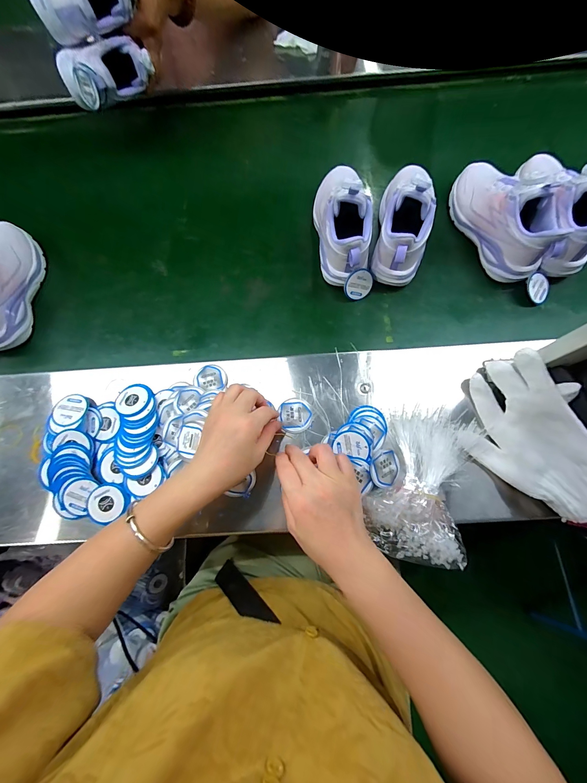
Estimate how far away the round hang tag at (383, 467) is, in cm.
38.3
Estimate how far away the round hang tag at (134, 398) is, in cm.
42.2
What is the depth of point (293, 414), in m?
0.41
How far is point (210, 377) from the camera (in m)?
0.43
